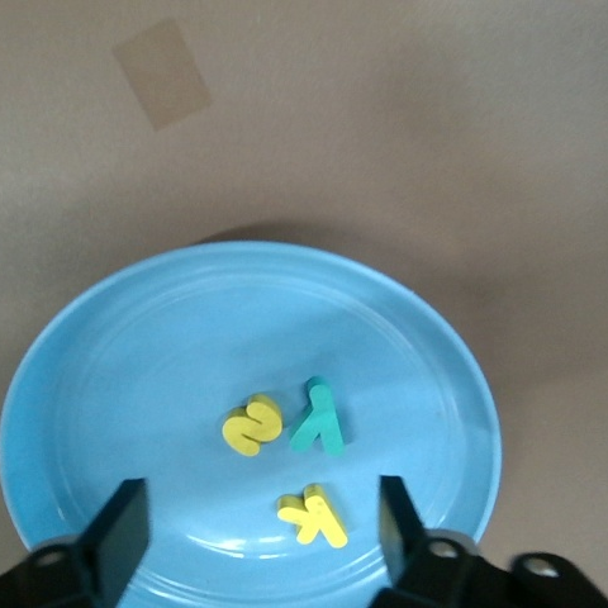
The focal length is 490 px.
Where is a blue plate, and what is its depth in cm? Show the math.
Position in the image: (127, 386)
Edges: (1, 424), (497, 424)
Apparent span = 497 - 1 = 496 px
Actual span ~ 18.8 cm
Distance from the camera = focal length * actual span / apparent span = 490 * 18.8 / 496 = 18.6 cm
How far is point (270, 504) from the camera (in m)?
0.221
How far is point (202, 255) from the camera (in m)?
0.167
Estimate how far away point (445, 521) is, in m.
0.215
